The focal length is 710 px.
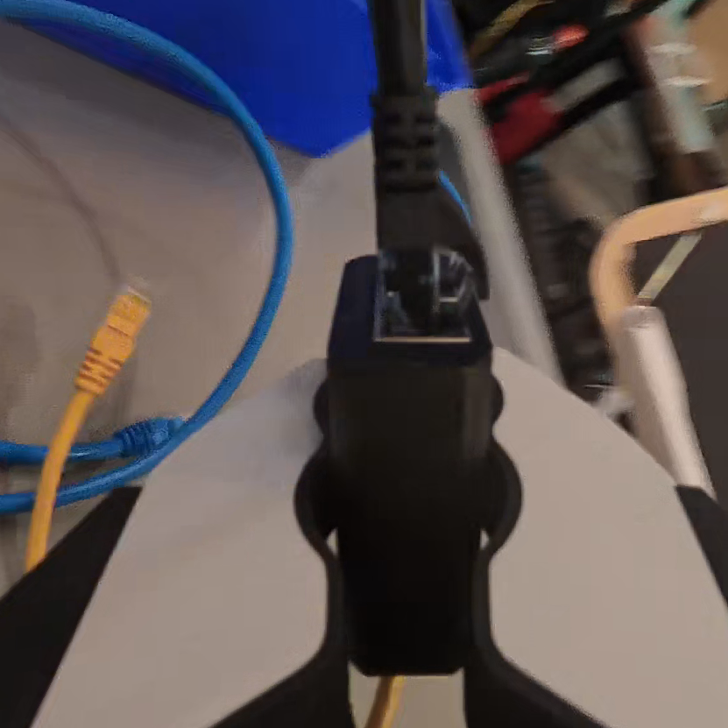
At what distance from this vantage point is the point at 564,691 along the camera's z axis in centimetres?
6.4

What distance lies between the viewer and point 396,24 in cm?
8.5

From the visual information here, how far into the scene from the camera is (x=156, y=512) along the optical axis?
90 millimetres

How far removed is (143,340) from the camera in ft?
0.951

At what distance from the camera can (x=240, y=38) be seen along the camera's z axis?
0.332 metres

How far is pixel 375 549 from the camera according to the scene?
96 mm

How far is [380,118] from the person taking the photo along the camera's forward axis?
90 mm

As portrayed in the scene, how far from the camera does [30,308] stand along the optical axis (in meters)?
0.258

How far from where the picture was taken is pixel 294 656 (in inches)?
2.74
